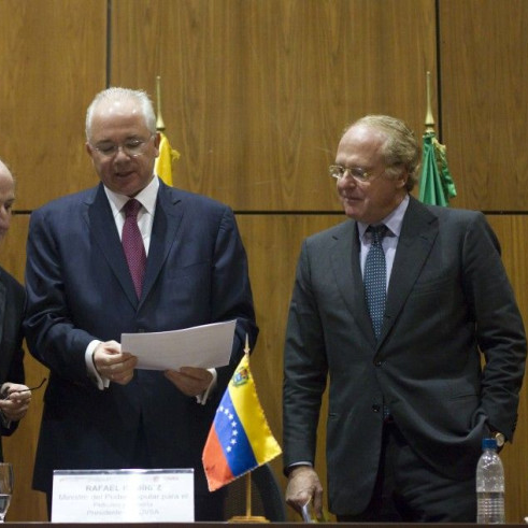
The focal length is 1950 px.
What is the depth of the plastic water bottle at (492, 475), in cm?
449.5
